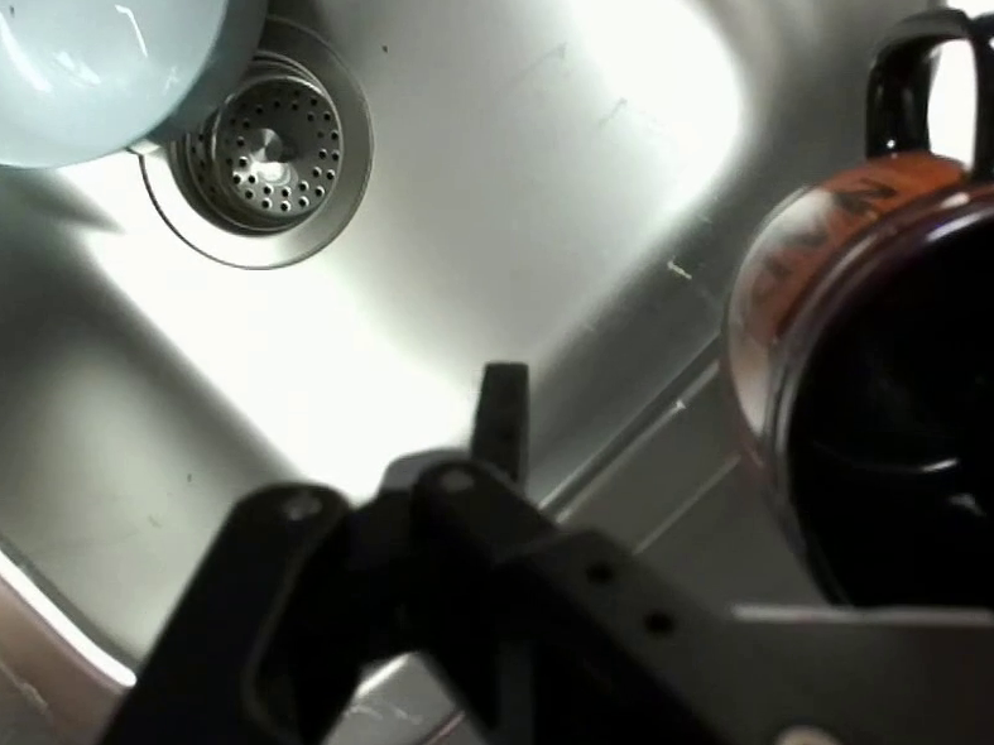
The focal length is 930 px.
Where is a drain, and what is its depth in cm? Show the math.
Pixel: (255, 186)
Endpoints: (192, 246), (350, 78)
Size in the image = √((350 − 192)² + (246 − 78)²) = 231 px
Actual size ≈ 10.9 cm
Distance = focal length × actual size / size in the image = 930 × 10.9 / 231 = 43.9 cm
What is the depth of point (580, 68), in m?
0.393
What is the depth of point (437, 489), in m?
0.116
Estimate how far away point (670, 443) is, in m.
0.259
